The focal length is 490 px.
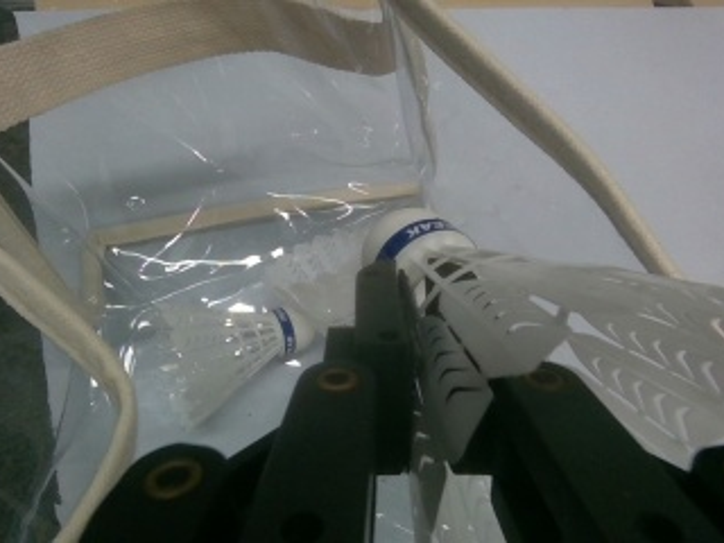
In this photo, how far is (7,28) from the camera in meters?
0.297

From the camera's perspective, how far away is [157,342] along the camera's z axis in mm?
265

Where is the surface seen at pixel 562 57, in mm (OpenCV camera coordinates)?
(161, -172, 392)

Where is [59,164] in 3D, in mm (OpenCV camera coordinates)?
(-174, -62, 283)

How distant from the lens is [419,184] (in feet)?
1.080

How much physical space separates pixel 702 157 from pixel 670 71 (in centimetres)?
8.2

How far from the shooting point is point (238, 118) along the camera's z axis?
31.6cm

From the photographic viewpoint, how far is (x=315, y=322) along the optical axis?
0.260m

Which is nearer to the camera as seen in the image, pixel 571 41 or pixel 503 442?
pixel 503 442

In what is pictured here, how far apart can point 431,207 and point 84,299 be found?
0.693ft

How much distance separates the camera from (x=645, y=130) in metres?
0.391

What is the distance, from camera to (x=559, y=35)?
1.306ft

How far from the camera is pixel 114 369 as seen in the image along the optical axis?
0.335ft

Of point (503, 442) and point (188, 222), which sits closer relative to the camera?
point (503, 442)

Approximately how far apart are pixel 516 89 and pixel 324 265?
0.605ft

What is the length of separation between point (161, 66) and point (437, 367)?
0.188 meters

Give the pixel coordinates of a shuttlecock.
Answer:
[550, 311]

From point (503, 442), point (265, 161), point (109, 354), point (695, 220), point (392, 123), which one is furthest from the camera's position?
point (695, 220)
